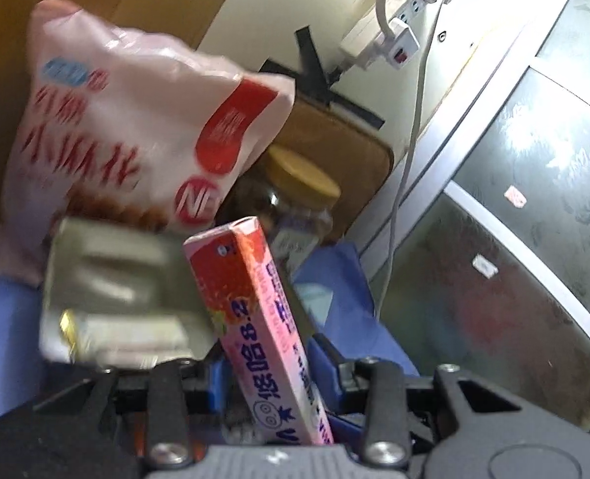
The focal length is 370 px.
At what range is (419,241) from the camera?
0.59 m

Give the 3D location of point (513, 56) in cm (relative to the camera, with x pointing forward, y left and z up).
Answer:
(48.5, -37.5, 31.7)

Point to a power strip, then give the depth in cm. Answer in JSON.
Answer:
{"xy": [364, 34], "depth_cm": 34.8}

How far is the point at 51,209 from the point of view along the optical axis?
0.24 m

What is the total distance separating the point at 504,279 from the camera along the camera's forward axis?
49.1cm

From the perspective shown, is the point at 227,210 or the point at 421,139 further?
the point at 421,139

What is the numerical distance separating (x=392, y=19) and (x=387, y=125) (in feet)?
0.70

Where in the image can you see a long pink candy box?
(268,329)

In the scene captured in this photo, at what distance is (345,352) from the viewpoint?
0.43 m

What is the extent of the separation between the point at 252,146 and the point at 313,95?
13.1 cm

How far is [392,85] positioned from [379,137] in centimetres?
8.6

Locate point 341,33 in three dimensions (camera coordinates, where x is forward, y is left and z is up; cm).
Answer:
(36.9, -5.5, 23.6)

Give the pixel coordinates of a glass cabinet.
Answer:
[538, 241]

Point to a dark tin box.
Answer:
(116, 280)

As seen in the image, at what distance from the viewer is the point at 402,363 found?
485mm

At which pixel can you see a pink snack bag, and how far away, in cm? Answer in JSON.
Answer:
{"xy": [141, 133], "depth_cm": 24.9}

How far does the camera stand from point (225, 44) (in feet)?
1.02

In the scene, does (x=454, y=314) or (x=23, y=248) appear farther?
(x=454, y=314)

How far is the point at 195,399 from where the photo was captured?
91 millimetres

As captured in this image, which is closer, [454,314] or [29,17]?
[29,17]

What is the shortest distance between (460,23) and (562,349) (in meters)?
0.52

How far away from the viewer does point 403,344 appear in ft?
1.95
